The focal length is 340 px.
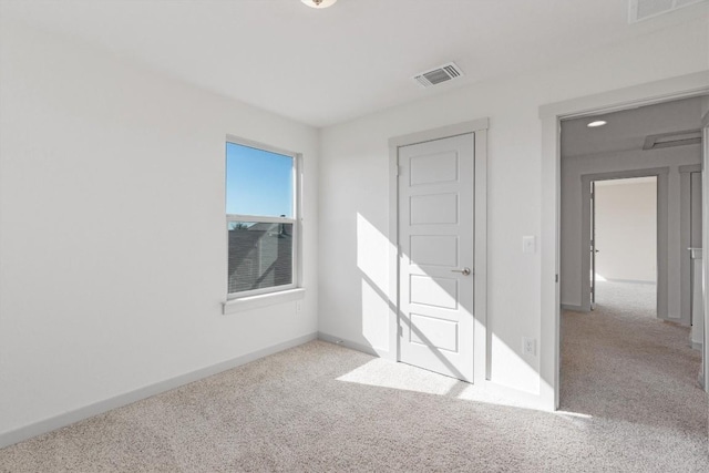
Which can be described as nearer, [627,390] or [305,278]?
[627,390]

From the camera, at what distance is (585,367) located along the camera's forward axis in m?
3.21

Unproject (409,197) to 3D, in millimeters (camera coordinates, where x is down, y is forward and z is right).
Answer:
(-376, 3291, 531)

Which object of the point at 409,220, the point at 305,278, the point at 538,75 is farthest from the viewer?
the point at 305,278

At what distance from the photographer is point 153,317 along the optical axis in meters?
2.68

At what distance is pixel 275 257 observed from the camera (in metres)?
3.76

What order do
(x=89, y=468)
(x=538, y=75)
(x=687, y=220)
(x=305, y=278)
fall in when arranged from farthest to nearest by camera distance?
(x=687, y=220) > (x=305, y=278) > (x=538, y=75) > (x=89, y=468)

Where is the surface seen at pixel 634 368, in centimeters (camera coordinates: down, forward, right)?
(124, 319, 262)

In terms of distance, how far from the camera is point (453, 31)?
2.15m

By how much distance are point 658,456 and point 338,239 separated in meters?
3.01

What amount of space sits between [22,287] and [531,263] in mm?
3434

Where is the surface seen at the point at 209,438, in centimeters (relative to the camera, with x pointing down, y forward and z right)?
(126, 213, -91)

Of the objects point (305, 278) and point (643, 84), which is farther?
point (305, 278)

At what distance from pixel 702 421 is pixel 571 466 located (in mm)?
1214

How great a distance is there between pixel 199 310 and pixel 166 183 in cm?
112

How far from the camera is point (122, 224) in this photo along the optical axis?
2.51 m

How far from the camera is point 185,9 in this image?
1939 mm

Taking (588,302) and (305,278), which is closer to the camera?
(305,278)

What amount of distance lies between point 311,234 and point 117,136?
2100mm

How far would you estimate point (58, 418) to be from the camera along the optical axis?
87.0 inches

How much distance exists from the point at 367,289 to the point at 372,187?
1.09 metres

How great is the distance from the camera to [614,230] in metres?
9.14

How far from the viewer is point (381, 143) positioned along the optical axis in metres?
3.52
